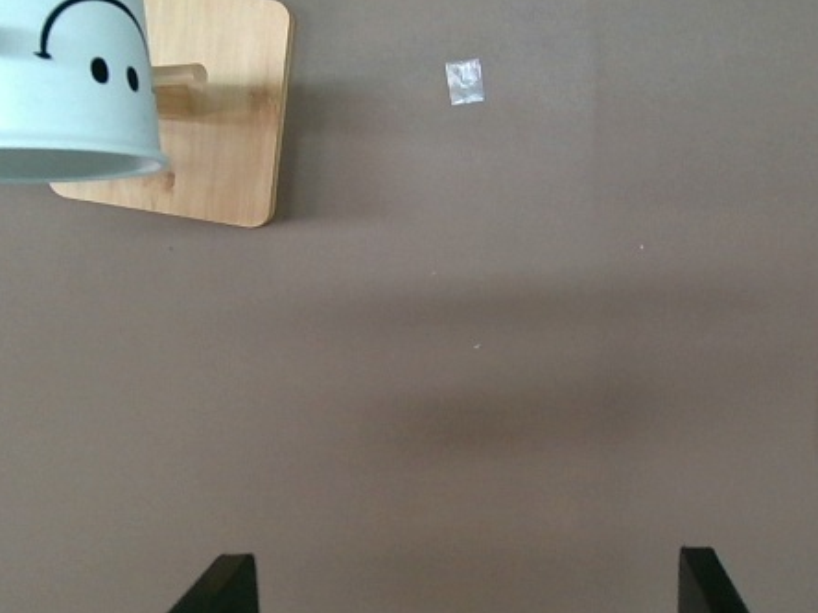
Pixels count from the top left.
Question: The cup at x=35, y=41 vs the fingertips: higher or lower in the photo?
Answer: The cup at x=35, y=41 is higher in the photo.

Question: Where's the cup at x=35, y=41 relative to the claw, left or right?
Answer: Left!

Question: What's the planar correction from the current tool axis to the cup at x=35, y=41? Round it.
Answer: It's 15 cm to the left and 14 cm up.

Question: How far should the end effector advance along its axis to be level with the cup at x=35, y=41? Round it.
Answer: 8 cm or so.

